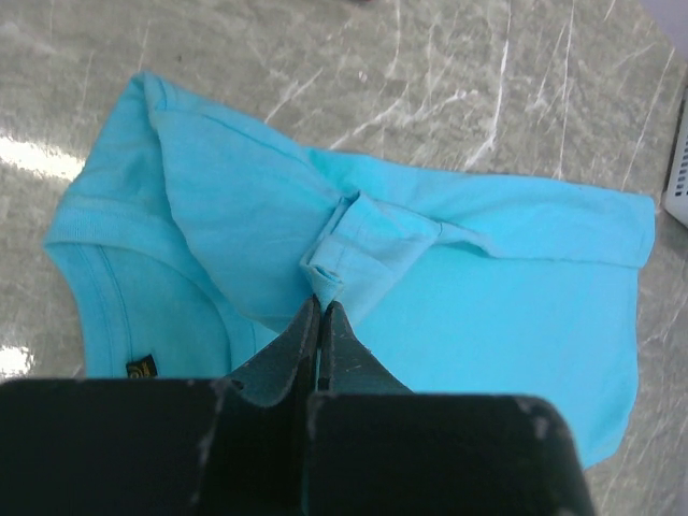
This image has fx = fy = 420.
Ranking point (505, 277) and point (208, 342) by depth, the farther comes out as point (505, 277).
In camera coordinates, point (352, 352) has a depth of 95mm.
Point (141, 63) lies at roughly 230mm from the camera.
